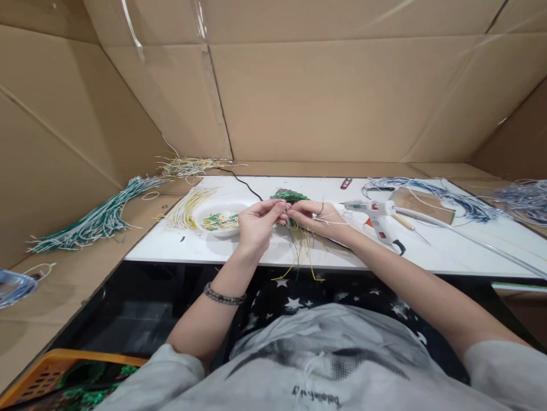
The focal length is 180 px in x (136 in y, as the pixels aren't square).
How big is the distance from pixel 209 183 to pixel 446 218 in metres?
0.655

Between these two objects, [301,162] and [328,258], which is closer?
[328,258]

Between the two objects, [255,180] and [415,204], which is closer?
[415,204]

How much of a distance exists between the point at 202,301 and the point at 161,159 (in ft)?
2.157

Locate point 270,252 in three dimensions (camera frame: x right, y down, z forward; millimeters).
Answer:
(-6, 118, 343)

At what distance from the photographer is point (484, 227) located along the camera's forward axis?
0.390 m

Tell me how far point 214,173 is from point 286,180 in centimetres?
27.0

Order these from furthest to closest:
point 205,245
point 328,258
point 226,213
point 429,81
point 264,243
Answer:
point 429,81, point 226,213, point 205,245, point 328,258, point 264,243

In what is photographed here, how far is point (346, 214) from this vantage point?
43.9 cm

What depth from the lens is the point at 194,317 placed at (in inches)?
10.49

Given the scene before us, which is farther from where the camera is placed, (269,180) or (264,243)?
(269,180)

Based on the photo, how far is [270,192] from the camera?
53.3 centimetres

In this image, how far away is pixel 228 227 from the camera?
14.55 inches

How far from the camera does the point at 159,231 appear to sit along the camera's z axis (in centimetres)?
39.4

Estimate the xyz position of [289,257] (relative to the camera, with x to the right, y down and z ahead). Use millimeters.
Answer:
(30, 126, 333)

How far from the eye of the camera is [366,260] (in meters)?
0.292

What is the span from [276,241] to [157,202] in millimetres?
360

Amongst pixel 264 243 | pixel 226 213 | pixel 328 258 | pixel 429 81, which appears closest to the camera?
pixel 264 243

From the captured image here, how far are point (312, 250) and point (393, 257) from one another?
0.131 meters

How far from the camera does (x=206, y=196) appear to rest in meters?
0.520

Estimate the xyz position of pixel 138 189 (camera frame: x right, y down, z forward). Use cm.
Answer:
(-40.0, -6.5, 53.5)

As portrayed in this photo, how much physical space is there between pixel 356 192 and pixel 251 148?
469 mm

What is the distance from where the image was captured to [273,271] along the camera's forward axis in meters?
0.441
